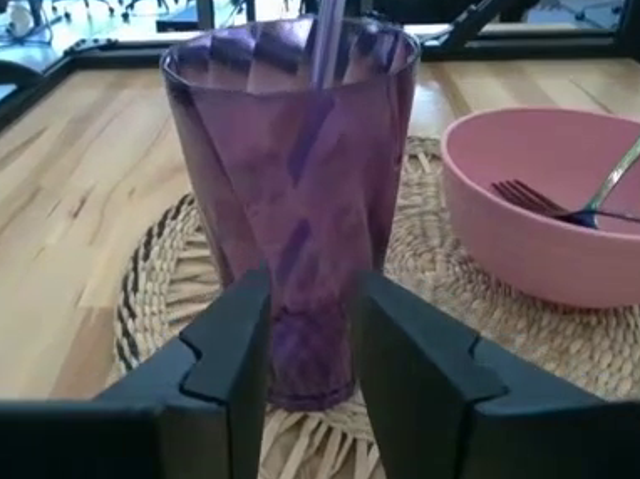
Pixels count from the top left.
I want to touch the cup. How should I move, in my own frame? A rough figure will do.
Left 0 inches, up 0 inches, forward 3 inches.
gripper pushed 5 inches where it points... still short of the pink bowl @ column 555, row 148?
Yes.
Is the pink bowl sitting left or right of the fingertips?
Right.
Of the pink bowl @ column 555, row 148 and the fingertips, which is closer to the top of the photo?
The pink bowl @ column 555, row 148.
